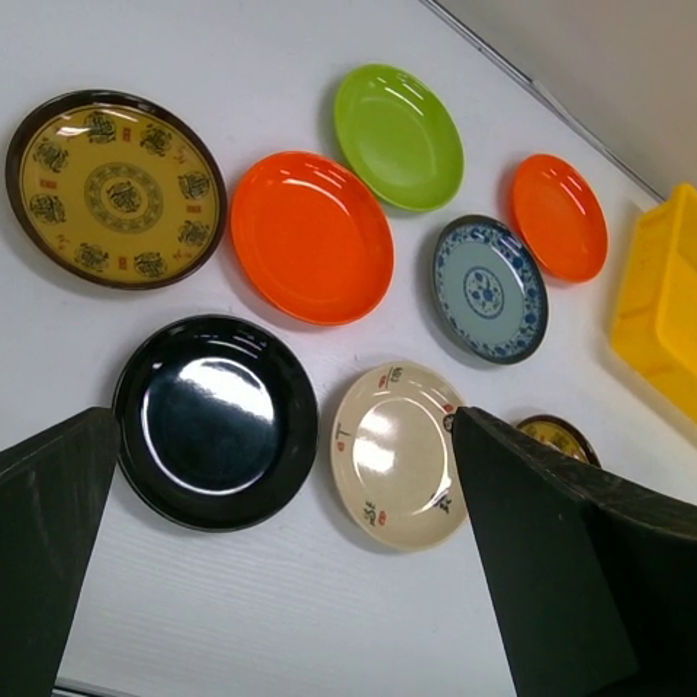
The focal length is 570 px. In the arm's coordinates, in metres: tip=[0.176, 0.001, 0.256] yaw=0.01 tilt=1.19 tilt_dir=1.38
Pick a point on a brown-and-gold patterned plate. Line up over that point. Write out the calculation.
Brown-and-gold patterned plate: at (115, 188)
Where the gripper would land: (121, 470)
Error right in the image ≈ -0.019 m
Error up in the image ≈ 0.196 m
Image right, in the arm's axes = (cos(yaw), sin(yaw)) = (cos(0.01), sin(0.01)) = (1.000, 0.010)
Image up, in the arm's axes = (-sin(yaw), cos(yaw)) = (-0.010, 1.000)
Move = error right * image right + error up * image up = -0.019 * (1.000, 0.010) + 0.196 * (-0.010, 1.000) = (-0.021, 0.196) m
Goal = tip + move = (0.176, 0.001) + (-0.021, 0.196) = (0.155, 0.197) m
Length of the move = sqrt((-0.021)^2 + 0.196^2) = 0.197 m
Lined up already (within 0.02 m)? 0.197 >= 0.02, so no
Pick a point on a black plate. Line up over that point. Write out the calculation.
Black plate: at (215, 402)
Where the gripper would land: (121, 470)
Error right in the image ≈ 0.061 m
Error up in the image ≈ 0.048 m
Image right, in the arm's axes = (cos(yaw), sin(yaw)) = (cos(0.01), sin(0.01)) = (1.000, 0.010)
Image up, in the arm's axes = (-sin(yaw), cos(yaw)) = (-0.010, 1.000)
Move = error right * image right + error up * image up = 0.061 * (1.000, 0.010) + 0.048 * (-0.010, 1.000) = (0.061, 0.049) m
Goal = tip + move = (0.176, 0.001) + (0.061, 0.049) = (0.237, 0.050) m
Length of the move = sqrt(0.061^2 + 0.049^2) = 0.078 m
Lined up already (within 0.02 m)? 0.078 >= 0.02, so no
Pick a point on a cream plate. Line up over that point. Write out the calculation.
Cream plate: at (392, 458)
Where the gripper would land: (121, 470)
Error right in the image ≈ 0.216 m
Error up in the image ≈ 0.015 m
Image right, in the arm's axes = (cos(yaw), sin(yaw)) = (cos(0.01), sin(0.01)) = (1.000, 0.010)
Image up, in the arm's axes = (-sin(yaw), cos(yaw)) = (-0.010, 1.000)
Move = error right * image right + error up * image up = 0.216 * (1.000, 0.010) + 0.015 * (-0.010, 1.000) = (0.216, 0.017) m
Goal = tip + move = (0.176, 0.001) + (0.216, 0.017) = (0.392, 0.018) m
Length of the move = sqrt(0.216^2 + 0.017^2) = 0.217 m
Lined up already (within 0.02 m)? 0.217 >= 0.02, so no
